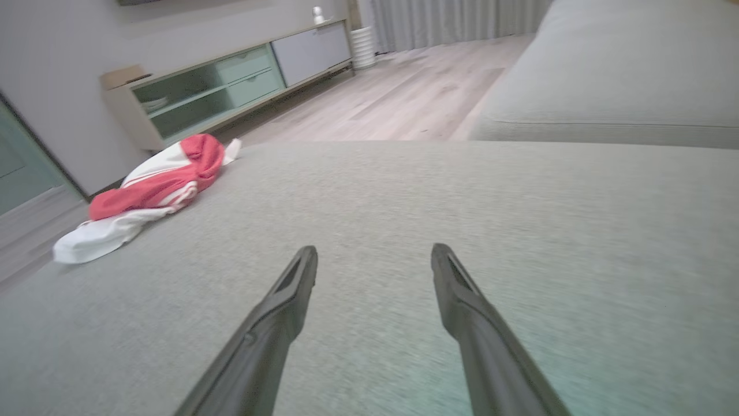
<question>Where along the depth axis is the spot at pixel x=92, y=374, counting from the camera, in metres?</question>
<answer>0.184</answer>
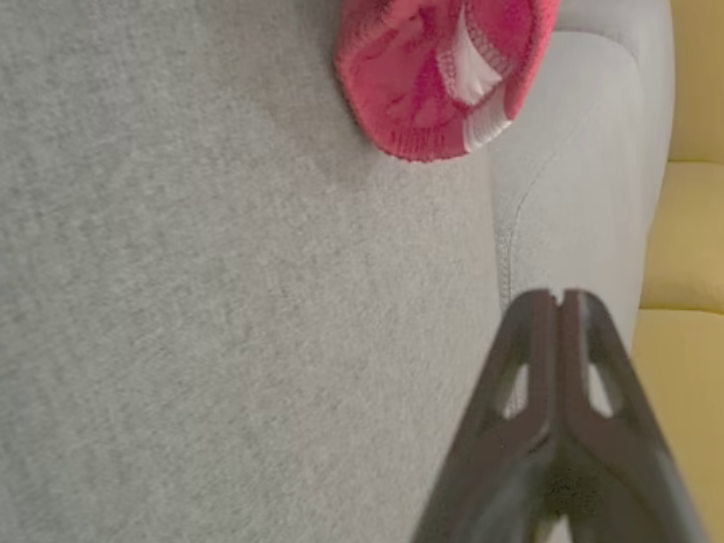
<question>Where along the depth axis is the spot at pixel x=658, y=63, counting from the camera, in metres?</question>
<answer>1.902</answer>
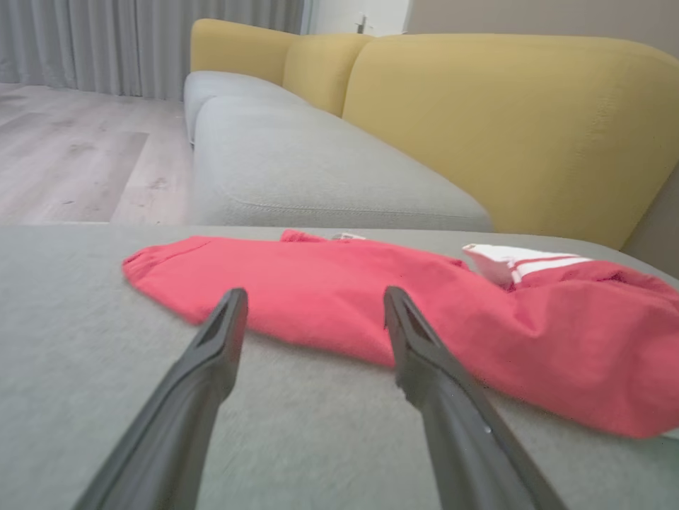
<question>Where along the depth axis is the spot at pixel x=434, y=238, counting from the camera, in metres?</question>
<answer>0.429</answer>
